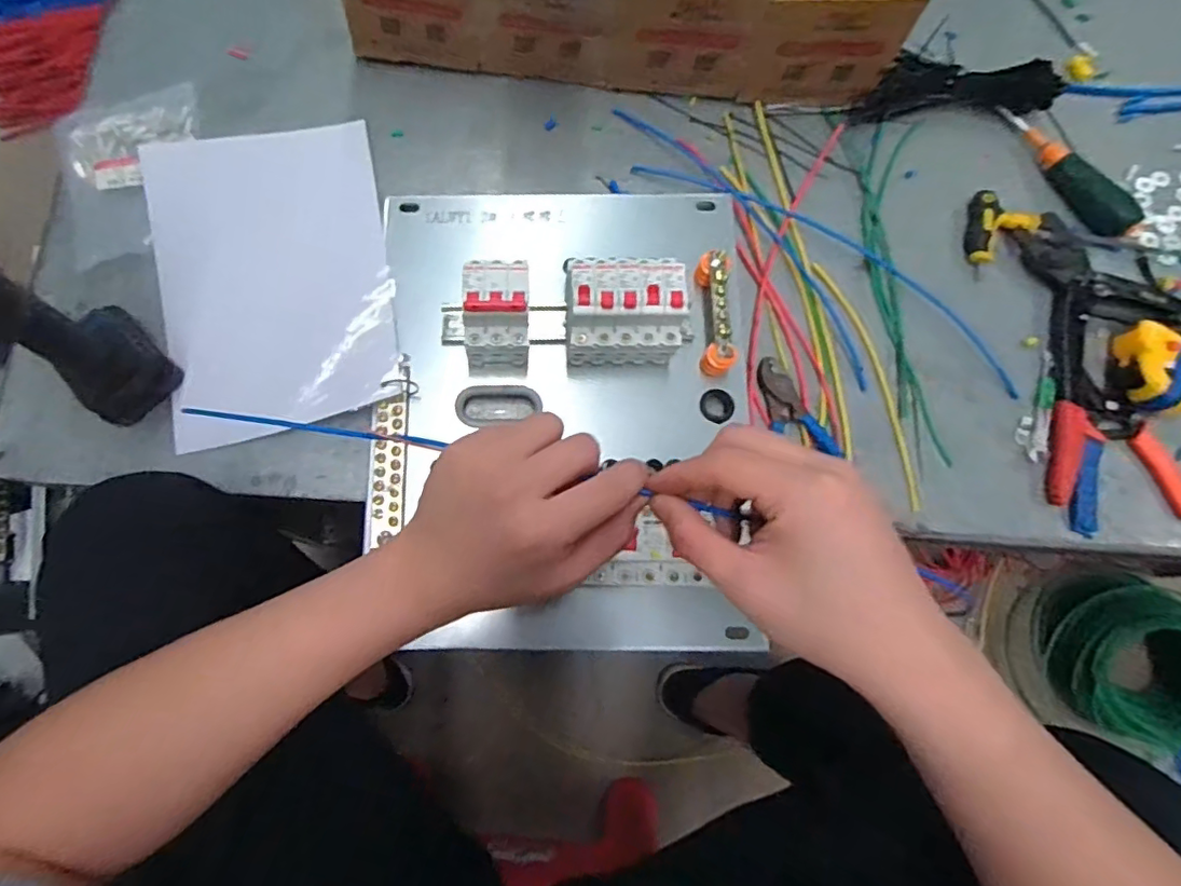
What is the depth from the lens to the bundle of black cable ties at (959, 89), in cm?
60.2
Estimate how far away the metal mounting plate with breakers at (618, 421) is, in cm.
49.8
